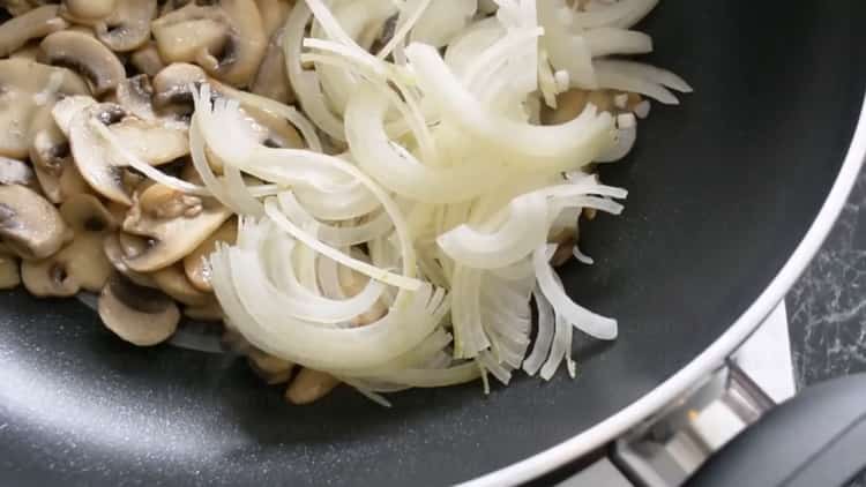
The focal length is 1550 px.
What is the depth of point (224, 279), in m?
0.465
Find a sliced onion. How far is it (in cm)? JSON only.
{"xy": [494, 127], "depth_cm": 45.6}
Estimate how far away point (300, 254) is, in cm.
47.3
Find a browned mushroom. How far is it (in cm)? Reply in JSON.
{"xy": [110, 157], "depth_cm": 48.8}
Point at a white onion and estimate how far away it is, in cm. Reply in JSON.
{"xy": [568, 305], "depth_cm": 46.1}
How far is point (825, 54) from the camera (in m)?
0.459
